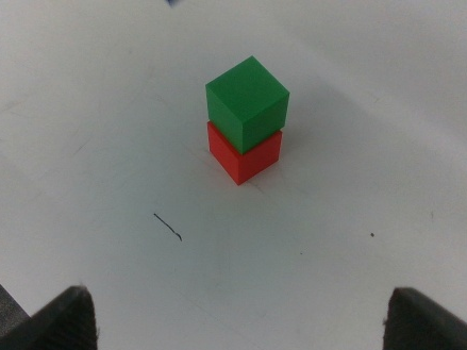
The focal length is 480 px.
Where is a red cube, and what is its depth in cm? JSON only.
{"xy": [242, 165], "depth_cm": 43.3}
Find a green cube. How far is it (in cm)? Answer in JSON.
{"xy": [247, 96], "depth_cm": 38.4}
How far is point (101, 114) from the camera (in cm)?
50.9
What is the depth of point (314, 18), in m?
0.560
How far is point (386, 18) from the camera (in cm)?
55.6
